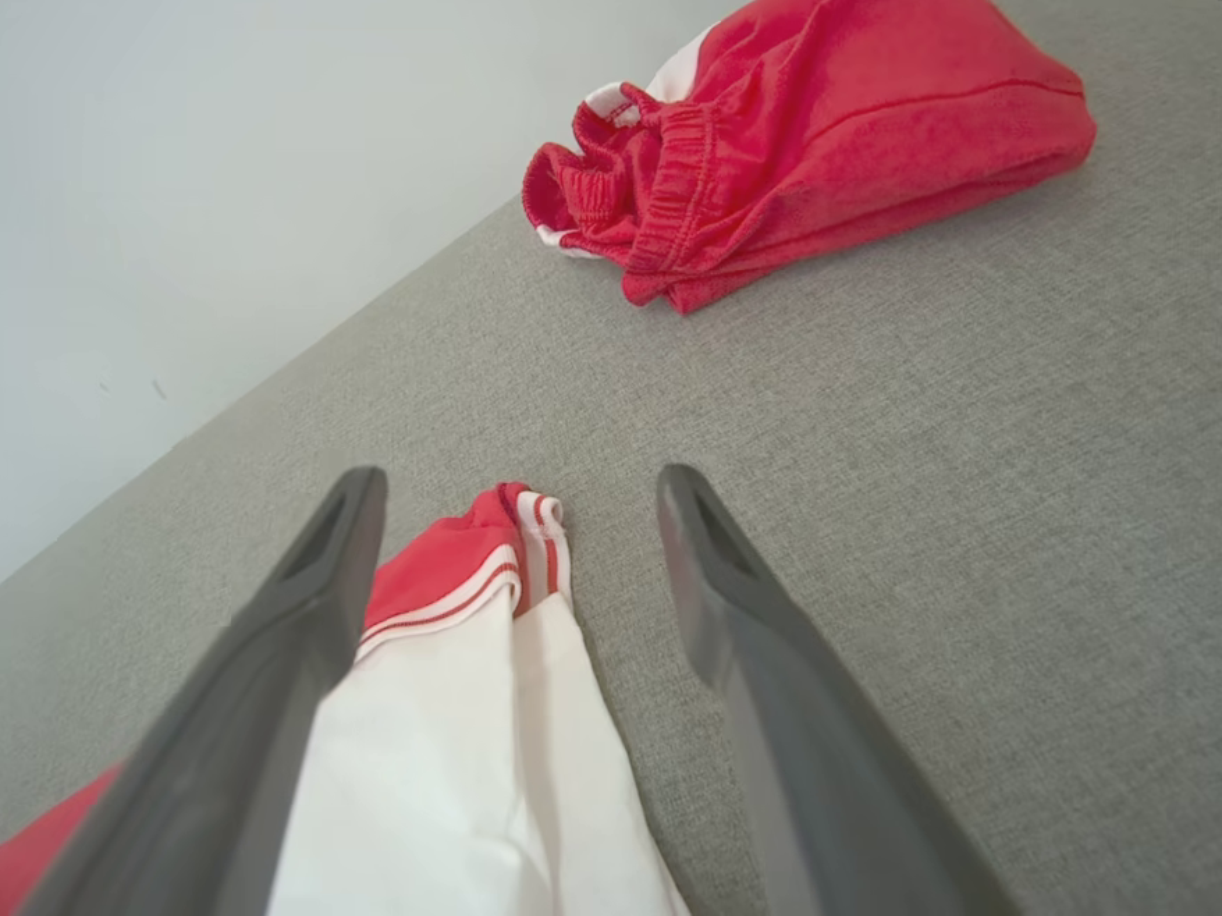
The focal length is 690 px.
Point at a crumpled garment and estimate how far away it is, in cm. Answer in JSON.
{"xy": [835, 124], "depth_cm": 20.3}
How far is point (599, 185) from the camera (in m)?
0.251
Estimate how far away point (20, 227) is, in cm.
50.8
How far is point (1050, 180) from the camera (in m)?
0.203
